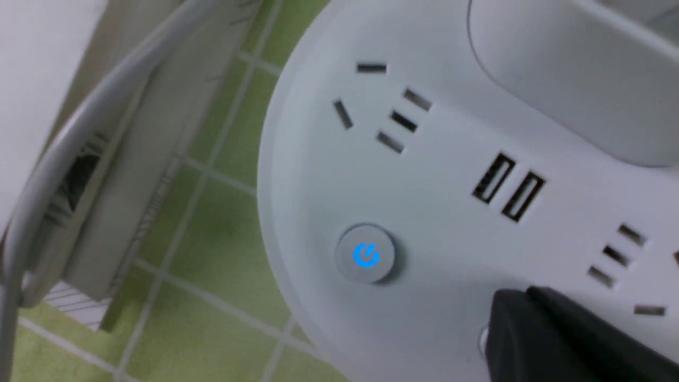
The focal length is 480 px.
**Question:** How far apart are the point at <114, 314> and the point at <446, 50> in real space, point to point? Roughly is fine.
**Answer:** 14 centimetres

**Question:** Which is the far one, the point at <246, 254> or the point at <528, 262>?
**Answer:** the point at <246, 254>

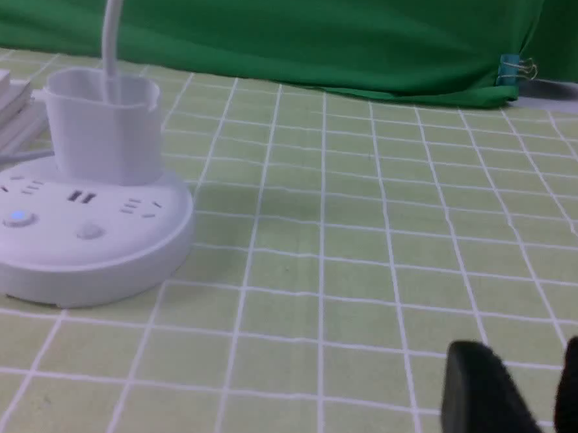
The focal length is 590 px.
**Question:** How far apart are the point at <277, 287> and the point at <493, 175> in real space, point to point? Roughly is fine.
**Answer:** 26 centimetres

